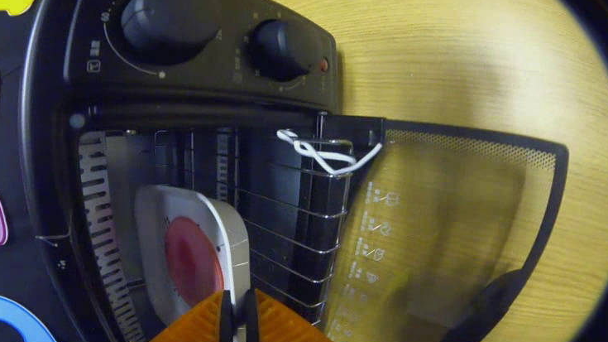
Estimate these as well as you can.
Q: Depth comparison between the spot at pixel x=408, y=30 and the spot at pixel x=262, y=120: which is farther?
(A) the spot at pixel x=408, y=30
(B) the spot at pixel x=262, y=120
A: A
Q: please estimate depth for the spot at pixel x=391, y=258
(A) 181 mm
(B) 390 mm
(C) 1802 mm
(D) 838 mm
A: A
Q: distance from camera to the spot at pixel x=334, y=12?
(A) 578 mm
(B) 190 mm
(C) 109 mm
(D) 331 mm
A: B
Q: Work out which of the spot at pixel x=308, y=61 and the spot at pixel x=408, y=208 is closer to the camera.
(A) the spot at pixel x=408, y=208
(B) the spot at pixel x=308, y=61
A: B
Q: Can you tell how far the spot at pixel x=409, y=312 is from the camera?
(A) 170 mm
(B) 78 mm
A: A
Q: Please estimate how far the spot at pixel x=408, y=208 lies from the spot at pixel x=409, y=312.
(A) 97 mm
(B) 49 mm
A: A
